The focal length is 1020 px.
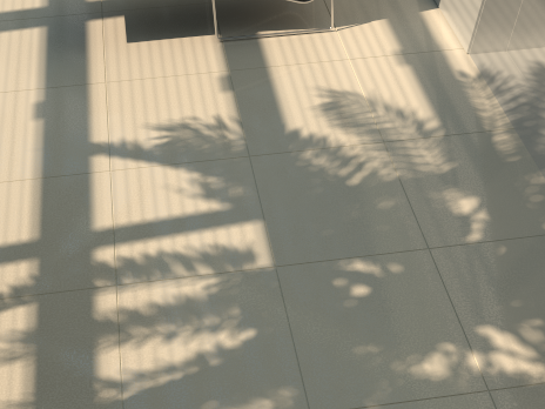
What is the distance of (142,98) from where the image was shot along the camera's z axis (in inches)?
278

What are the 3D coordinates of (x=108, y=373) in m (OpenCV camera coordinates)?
(-0.77, 0.77, 4.78)

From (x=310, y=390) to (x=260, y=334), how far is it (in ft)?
1.57

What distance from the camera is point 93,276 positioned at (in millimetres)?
5432

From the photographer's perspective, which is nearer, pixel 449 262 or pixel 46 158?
pixel 449 262

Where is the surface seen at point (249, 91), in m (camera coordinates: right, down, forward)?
(-0.14, -0.71, 7.08)

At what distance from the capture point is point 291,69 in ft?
24.0

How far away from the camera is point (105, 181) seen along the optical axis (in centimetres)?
622

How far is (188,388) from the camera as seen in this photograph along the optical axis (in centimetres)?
467

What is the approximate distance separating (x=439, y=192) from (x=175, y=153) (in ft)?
5.32

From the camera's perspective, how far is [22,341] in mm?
5014

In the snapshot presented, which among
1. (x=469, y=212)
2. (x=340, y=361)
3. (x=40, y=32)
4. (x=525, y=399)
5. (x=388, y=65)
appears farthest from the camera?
(x=40, y=32)

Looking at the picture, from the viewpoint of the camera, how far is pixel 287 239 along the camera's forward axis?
5.64m

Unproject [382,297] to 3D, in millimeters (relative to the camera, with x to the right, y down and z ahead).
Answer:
(548, 457, 5162)

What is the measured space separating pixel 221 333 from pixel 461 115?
2504mm

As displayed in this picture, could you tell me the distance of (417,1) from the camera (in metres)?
8.16

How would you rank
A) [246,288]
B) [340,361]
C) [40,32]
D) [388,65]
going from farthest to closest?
[40,32] → [388,65] → [246,288] → [340,361]

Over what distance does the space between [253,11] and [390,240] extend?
10.1 feet

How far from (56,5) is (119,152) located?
2289 mm

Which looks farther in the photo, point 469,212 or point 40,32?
point 40,32

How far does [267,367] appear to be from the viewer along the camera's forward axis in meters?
4.76

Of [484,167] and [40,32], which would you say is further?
[40,32]

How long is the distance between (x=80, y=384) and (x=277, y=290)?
1.12 metres
